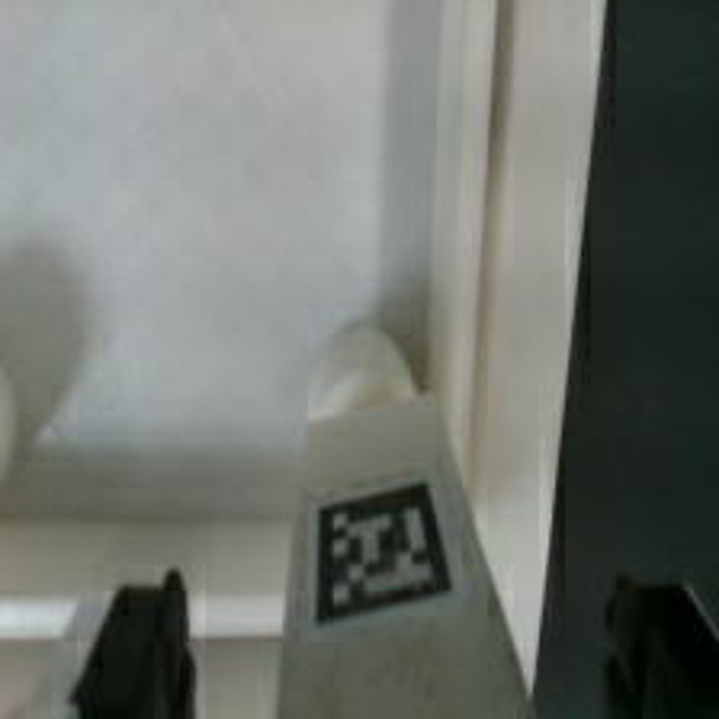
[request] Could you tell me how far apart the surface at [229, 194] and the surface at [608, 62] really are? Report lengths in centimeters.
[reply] I'd say 10.7 cm.
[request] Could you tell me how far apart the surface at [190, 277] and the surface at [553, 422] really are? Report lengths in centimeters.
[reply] I'd say 9.7 cm.
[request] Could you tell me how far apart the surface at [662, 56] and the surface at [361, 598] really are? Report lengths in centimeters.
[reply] I'd say 13.0 cm.
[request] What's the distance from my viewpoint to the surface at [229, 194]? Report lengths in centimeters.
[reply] Somewhere near 13.5 cm.
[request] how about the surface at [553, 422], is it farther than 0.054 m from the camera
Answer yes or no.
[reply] yes
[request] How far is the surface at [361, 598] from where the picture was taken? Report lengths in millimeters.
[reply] Depth: 77 mm.
